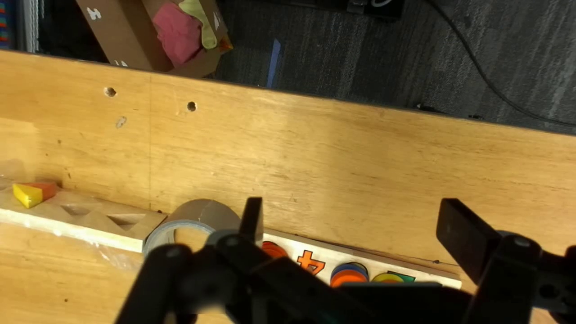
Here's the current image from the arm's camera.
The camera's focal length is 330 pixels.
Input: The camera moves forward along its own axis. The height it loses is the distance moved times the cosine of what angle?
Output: 18 deg
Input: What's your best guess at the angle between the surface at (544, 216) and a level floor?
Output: 0 deg
